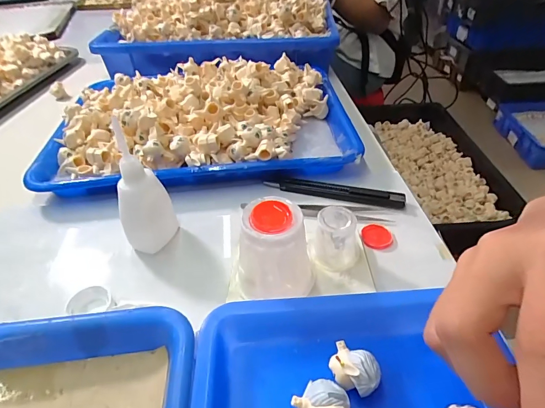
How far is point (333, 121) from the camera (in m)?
0.388
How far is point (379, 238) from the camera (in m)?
0.300
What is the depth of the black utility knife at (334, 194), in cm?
34.5
